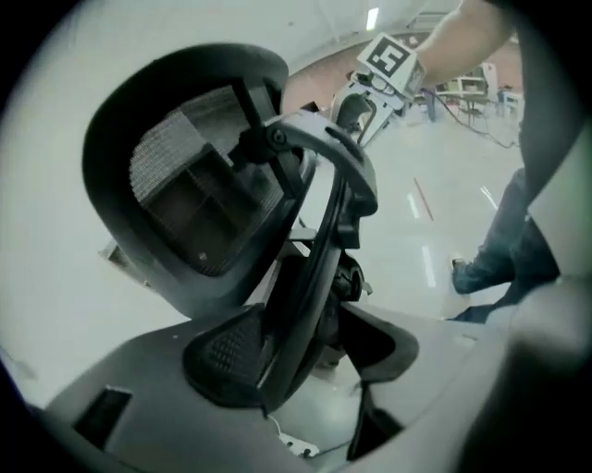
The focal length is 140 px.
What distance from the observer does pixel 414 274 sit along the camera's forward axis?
2.810 feet

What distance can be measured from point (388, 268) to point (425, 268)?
0.962 ft

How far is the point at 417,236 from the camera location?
1015mm

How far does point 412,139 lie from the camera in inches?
76.33

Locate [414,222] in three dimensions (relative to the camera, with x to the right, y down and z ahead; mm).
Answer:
(1105, -132, 1104)

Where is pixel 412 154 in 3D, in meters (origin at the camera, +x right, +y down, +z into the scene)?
(1.813, -1.307, 1.680)

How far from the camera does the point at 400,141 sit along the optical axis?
2054 millimetres

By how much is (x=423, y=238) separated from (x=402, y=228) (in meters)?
0.216

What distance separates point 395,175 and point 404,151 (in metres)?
0.830

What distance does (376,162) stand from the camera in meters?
2.045

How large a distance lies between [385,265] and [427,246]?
0.406 m

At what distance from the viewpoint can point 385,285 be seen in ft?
3.089

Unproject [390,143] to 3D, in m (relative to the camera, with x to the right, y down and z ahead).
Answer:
(1.829, -1.846, 2.180)

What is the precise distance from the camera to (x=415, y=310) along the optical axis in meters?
0.709

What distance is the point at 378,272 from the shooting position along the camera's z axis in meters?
1.033

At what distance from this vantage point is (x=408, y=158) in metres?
1.679
